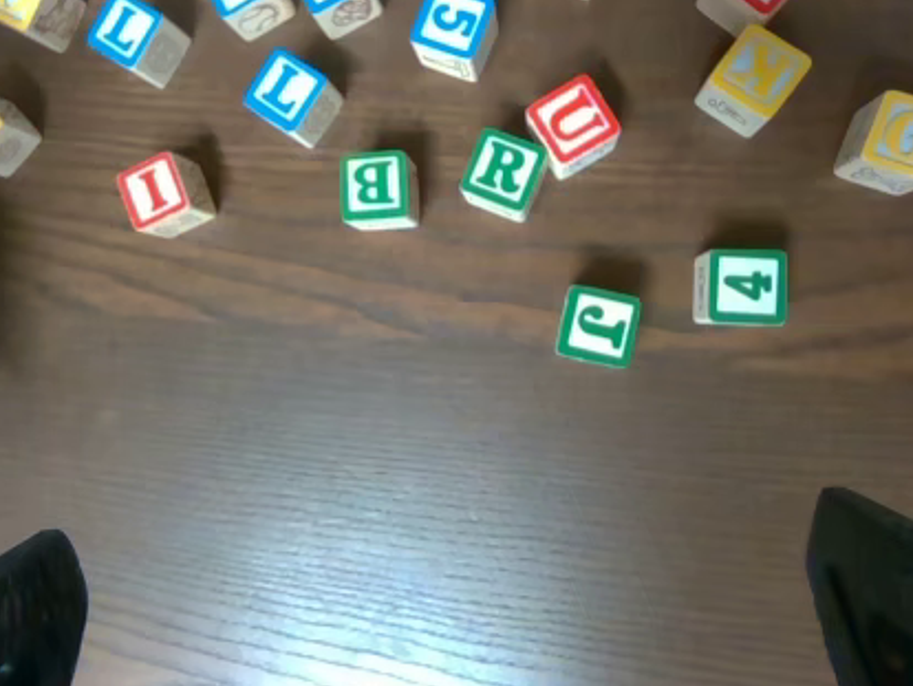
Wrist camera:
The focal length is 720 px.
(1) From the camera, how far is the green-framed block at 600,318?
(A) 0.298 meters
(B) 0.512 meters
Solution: (A)
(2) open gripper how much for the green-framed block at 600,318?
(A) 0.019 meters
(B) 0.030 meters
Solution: (B)
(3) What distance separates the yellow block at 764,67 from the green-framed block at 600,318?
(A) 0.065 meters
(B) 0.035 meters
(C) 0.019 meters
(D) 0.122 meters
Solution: (D)
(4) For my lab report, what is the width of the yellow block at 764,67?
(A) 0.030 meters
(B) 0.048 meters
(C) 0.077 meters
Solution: (A)
